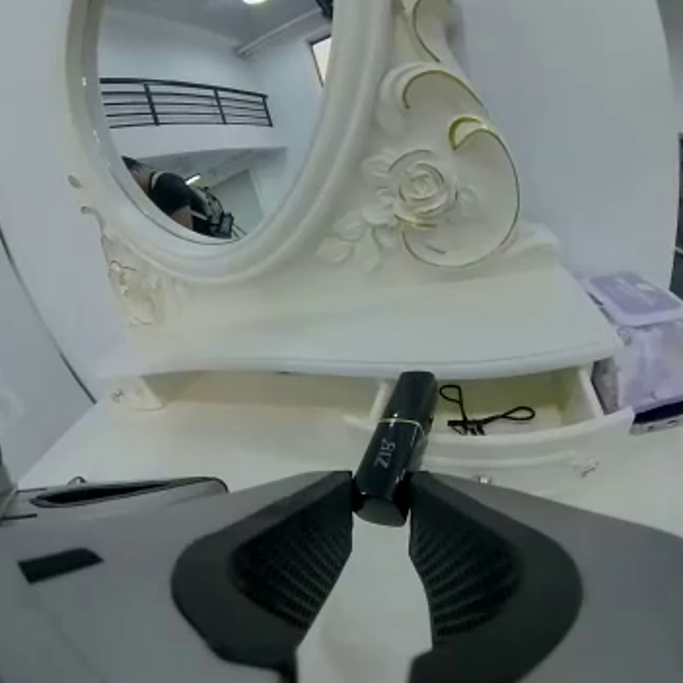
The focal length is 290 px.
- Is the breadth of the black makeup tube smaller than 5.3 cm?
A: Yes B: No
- A
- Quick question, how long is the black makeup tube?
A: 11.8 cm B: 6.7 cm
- B
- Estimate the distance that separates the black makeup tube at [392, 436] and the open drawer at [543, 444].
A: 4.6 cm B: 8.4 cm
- B
